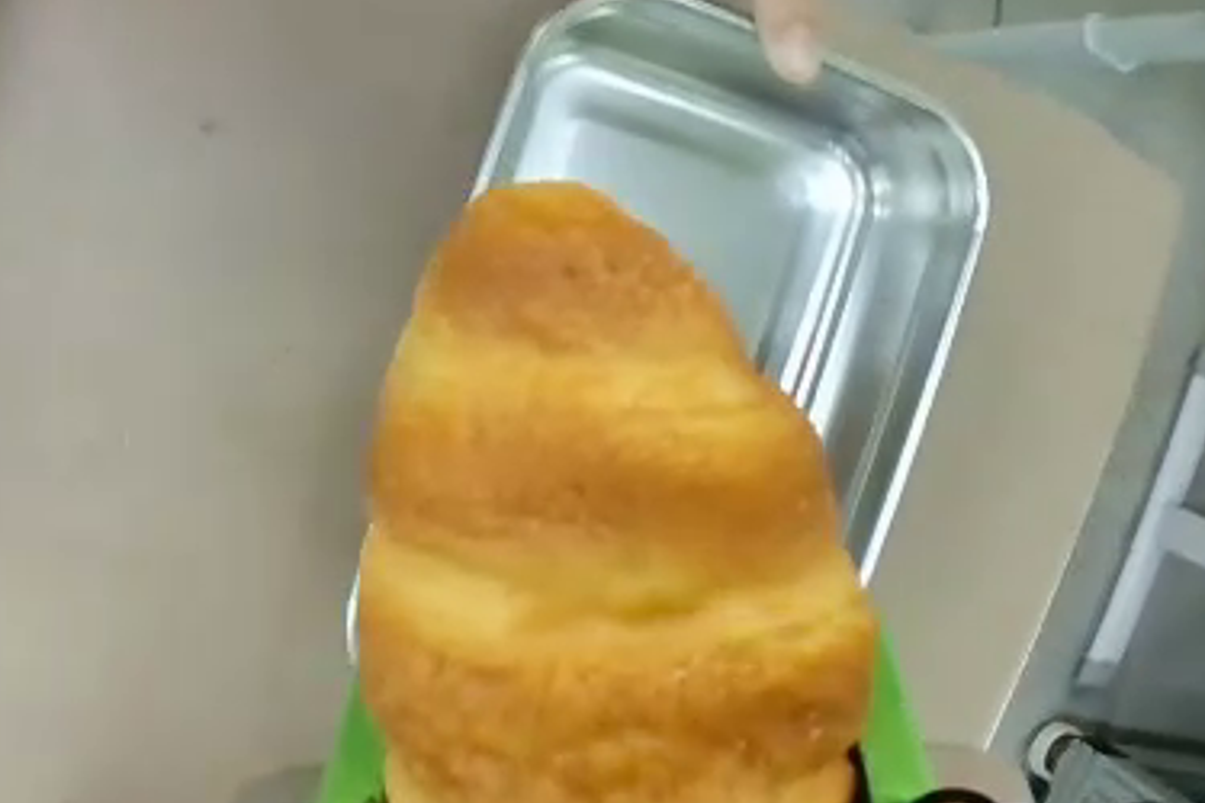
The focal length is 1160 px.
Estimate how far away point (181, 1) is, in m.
0.280
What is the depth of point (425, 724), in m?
0.102
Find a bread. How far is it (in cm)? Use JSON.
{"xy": [618, 624], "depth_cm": 10.1}
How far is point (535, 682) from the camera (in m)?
0.099
